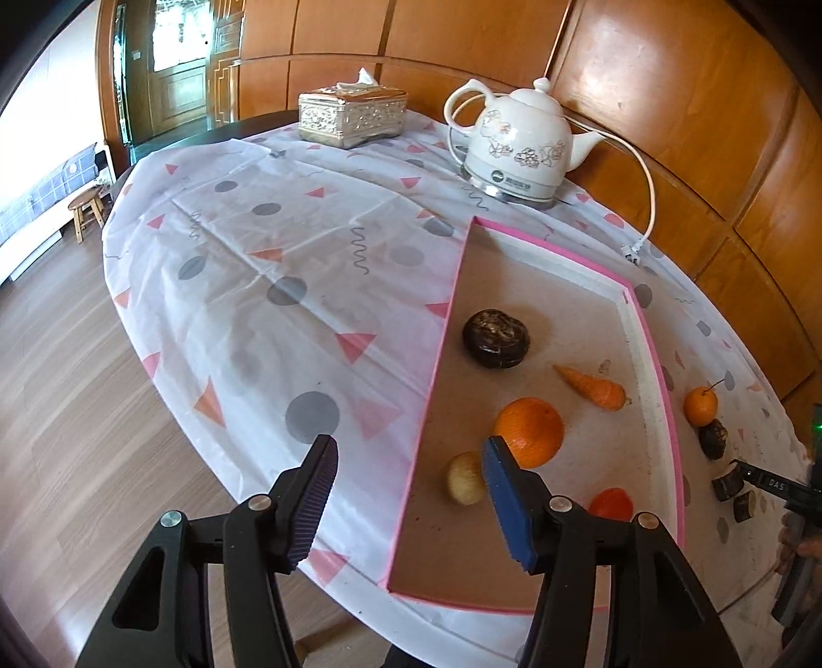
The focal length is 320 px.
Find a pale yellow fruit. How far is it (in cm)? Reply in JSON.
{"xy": [465, 478], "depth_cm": 13.7}
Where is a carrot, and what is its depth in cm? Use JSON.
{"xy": [596, 387], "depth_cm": 19.7}
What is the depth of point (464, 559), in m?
0.13
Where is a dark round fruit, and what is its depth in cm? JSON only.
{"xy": [496, 338], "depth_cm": 19.3}
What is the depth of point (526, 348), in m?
0.20
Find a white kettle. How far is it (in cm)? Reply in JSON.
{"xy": [519, 144], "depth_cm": 32.2}
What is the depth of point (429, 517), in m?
0.14
